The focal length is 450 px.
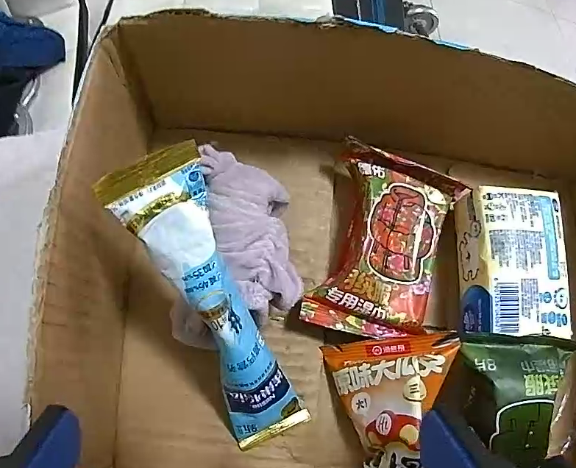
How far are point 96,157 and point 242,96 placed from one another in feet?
0.298

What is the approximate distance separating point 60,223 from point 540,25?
5.718ft

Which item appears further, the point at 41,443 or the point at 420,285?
the point at 420,285

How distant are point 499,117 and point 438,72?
0.057m

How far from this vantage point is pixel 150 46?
7.76 inches

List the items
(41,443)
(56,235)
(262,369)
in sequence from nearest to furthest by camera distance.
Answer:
(41,443)
(56,235)
(262,369)

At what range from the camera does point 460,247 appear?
0.853ft

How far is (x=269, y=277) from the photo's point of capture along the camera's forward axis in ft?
0.715

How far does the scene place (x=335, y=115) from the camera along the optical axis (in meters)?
0.255

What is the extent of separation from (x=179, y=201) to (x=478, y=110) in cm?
17.6

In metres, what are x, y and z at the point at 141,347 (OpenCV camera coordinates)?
(-0.082, 0.064, 0.238)

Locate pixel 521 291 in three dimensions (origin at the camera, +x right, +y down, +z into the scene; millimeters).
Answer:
(129, 29, 222)

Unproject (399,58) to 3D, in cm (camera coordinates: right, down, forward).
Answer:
(5.5, -8.6, 20.3)

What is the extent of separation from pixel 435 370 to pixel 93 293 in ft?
0.558

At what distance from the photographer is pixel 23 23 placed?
596 mm

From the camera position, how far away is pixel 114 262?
8.59 inches

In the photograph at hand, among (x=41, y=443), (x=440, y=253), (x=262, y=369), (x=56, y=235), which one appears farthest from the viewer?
(x=440, y=253)

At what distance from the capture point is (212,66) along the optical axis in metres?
0.215

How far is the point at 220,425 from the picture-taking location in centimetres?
23.1

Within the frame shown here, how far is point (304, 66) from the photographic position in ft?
0.703

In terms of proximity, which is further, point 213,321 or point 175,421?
point 175,421

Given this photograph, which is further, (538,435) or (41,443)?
(538,435)

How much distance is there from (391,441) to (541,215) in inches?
6.04
